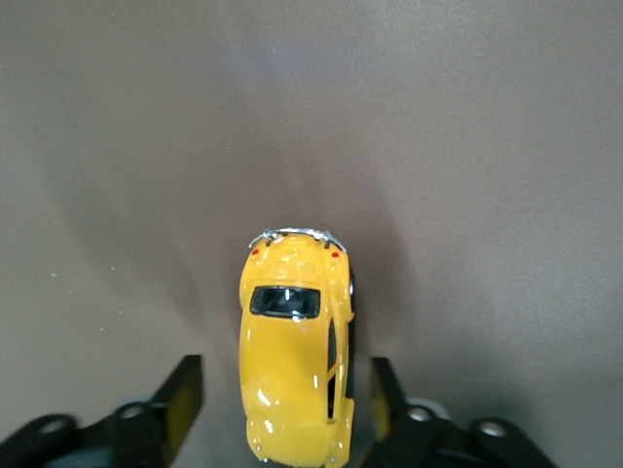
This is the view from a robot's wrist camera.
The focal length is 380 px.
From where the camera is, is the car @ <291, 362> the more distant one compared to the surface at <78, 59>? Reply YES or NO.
NO.
